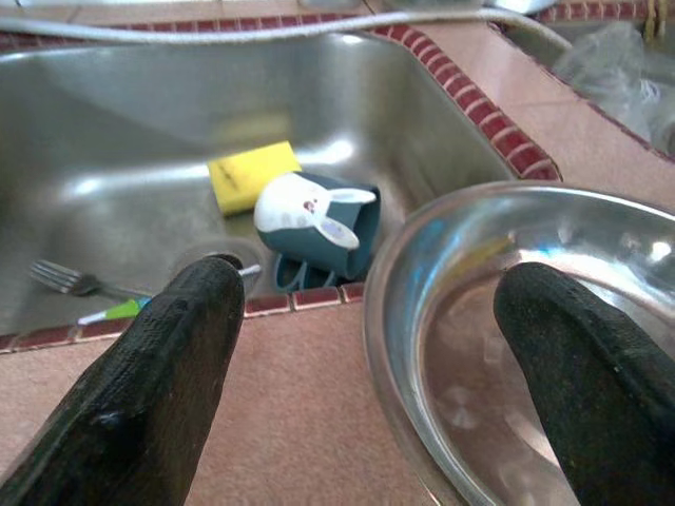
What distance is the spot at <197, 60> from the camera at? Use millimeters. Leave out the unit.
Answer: 393
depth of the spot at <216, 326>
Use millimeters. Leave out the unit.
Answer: 85
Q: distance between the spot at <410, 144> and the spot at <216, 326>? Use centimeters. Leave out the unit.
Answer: 35
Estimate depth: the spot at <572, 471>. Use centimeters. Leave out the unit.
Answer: 8
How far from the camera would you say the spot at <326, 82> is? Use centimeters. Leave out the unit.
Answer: 43
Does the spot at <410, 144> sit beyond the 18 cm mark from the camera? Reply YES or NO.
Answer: YES
